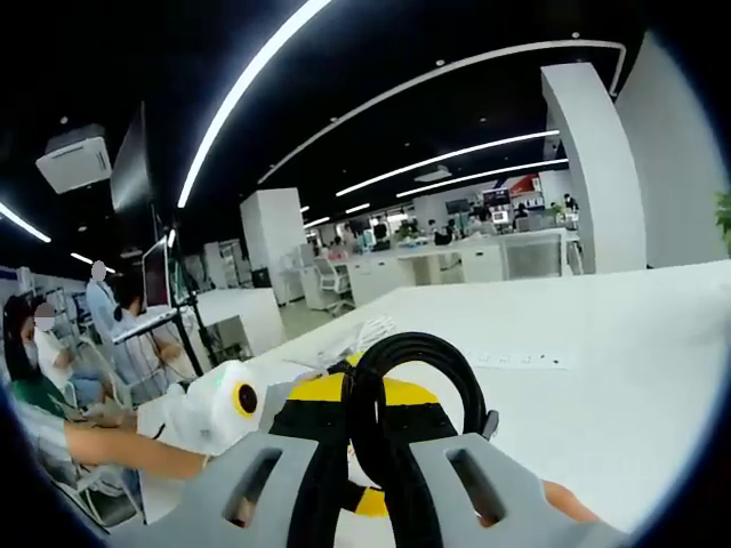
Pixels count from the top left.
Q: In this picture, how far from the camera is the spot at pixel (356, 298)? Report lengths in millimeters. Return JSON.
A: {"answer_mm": 3260}
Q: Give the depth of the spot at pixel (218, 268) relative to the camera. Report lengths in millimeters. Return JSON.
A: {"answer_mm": 4850}
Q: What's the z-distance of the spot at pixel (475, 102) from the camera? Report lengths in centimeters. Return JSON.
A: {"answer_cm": 248.1}
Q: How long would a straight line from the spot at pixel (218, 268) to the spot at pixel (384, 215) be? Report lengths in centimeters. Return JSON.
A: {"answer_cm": 395.0}
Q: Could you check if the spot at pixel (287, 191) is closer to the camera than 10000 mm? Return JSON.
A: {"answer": true}
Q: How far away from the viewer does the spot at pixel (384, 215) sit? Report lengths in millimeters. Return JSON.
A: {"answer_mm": 5081}
